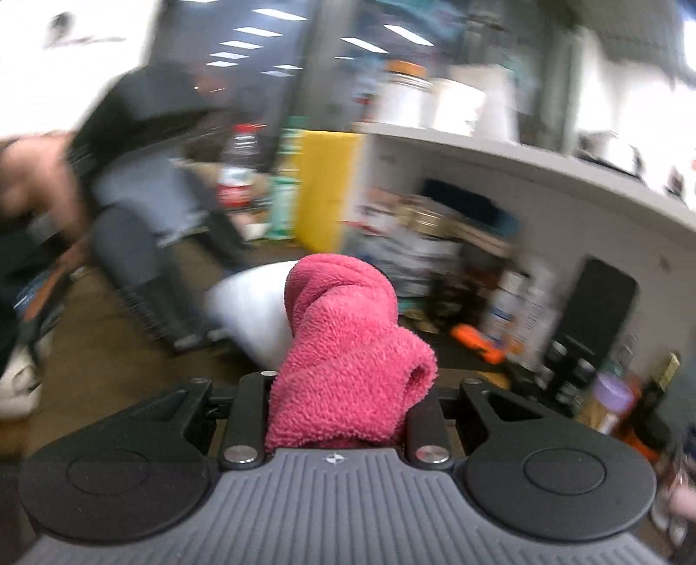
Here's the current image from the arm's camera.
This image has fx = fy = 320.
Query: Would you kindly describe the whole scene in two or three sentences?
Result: A gripper in the foreground holds some fabric above a brown work surface, while a person's hand holds another dark device at the left. Behind them, bottles and assorted items are crowded beneath and on top of a white shelf. Windows reflecting ceiling lights are visible in the background.
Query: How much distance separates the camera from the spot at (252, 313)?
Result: 7.6 inches.
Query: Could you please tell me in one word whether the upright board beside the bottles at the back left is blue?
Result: Yellow
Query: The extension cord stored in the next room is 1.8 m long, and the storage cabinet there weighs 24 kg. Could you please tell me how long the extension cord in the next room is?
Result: The extension cord is 1.8 m long.
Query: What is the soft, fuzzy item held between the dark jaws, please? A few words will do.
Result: A bunched pink cloth
